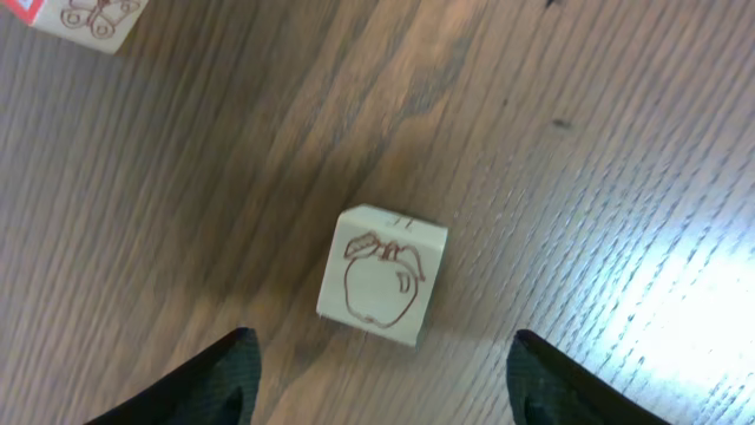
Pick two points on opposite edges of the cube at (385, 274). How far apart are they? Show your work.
True size ≈ 3.0 cm
Opposite edges: (328, 257), (432, 288)
Size in the image = √((432 - 328)² + (288 - 257)²) = 109 px
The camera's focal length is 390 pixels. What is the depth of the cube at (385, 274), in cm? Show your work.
Depth = focal length × true size / size in the image = 390 × 3.0 / 109 = 10.7 cm
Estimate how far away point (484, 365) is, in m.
0.13
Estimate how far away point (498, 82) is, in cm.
12.2
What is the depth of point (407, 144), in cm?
12.9
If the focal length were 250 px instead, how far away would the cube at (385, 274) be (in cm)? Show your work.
Depth = focal length × true size / size in the image = 250 × 3.0 / 109 = 6.9 cm
